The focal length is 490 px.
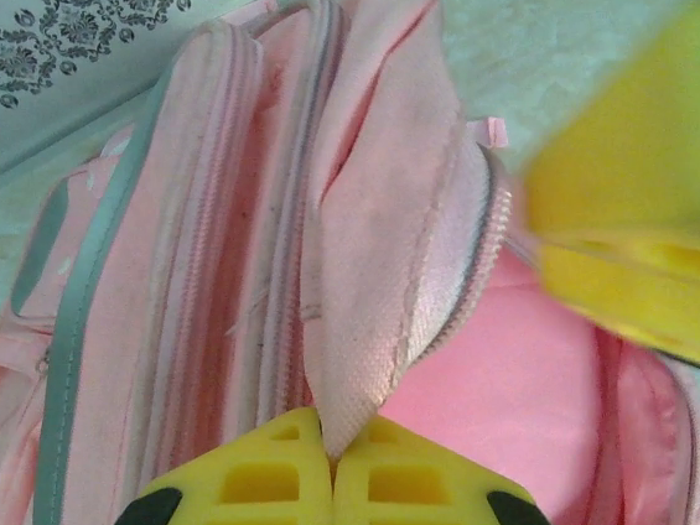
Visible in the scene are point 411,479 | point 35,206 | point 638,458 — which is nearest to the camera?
point 411,479

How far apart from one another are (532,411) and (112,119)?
0.436 meters

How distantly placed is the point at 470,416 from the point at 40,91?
1.470ft

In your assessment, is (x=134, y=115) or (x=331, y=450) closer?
(x=331, y=450)

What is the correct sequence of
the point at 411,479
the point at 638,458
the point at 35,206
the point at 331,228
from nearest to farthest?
the point at 411,479, the point at 331,228, the point at 638,458, the point at 35,206

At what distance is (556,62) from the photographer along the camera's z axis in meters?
0.435

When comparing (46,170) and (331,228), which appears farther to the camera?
(46,170)

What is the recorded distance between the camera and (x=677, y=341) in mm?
103

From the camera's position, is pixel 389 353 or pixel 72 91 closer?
pixel 389 353

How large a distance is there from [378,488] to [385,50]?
0.309 feet

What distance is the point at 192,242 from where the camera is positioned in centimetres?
12.4

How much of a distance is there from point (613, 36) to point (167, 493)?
1.685ft

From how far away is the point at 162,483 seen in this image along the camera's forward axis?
0.212 feet

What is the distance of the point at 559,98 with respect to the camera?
42.3cm

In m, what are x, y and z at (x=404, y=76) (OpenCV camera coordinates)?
(0.012, -0.041, 0.109)

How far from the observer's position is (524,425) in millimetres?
268

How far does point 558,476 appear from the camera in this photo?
0.862 feet

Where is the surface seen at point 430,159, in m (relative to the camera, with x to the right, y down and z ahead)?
(0.016, -0.020, 0.096)

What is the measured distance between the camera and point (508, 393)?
272 mm

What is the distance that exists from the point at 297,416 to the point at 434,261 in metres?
0.037

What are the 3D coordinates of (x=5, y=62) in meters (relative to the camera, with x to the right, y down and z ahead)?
(-0.286, -0.166, 0.389)

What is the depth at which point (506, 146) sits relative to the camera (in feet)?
1.351
